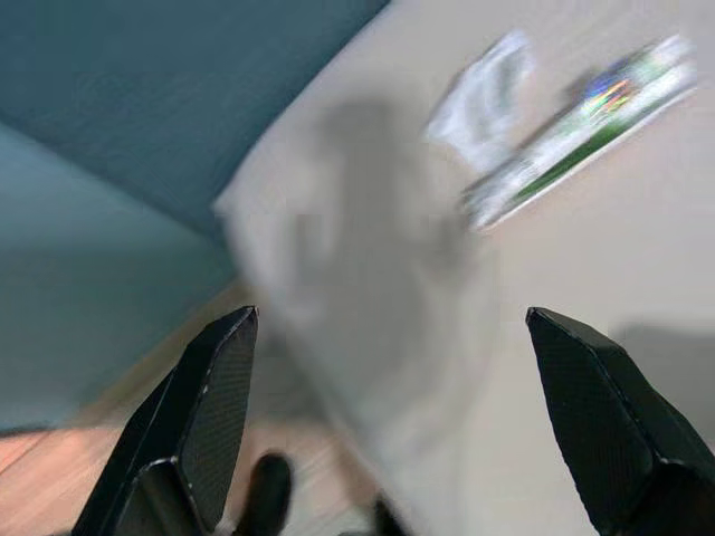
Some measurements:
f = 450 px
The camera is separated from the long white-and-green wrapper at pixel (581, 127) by 23.7 cm.
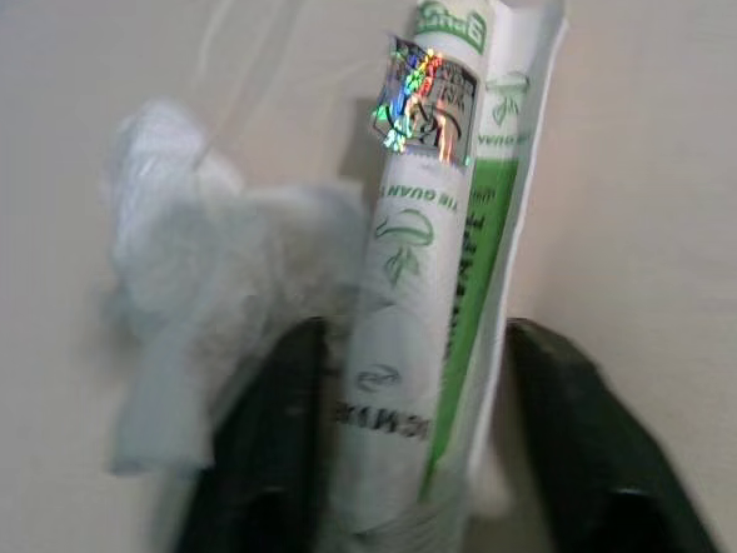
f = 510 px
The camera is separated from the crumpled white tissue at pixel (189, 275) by 10.5 cm.
